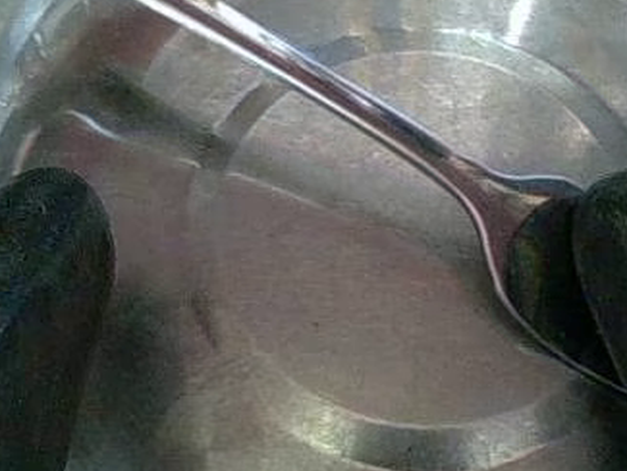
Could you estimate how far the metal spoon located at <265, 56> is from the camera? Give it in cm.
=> The range from the camera to the metal spoon located at <265, 56> is 12.1 centimeters.
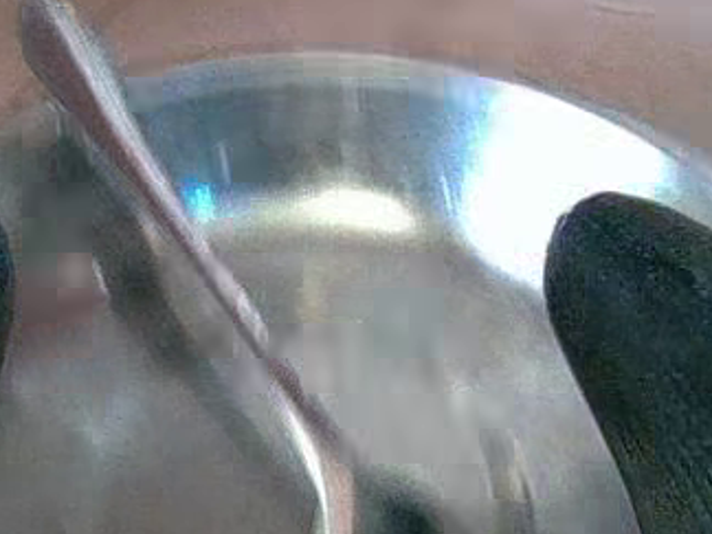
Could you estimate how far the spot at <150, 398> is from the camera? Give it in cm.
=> The range from the camera to the spot at <150, 398> is 15.9 centimeters.
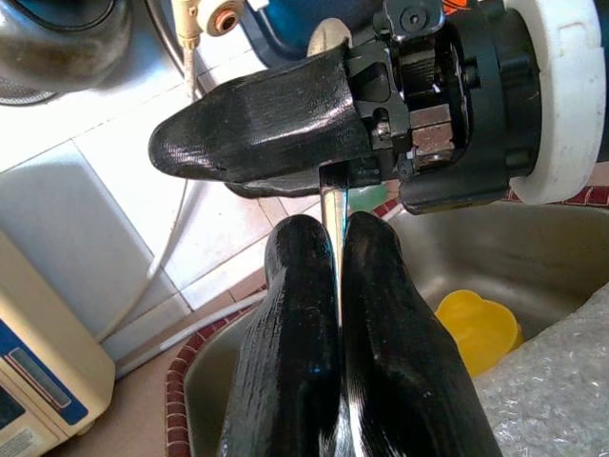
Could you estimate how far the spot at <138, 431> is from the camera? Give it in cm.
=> The range from the camera to the spot at <138, 431> is 34.7 centimeters.
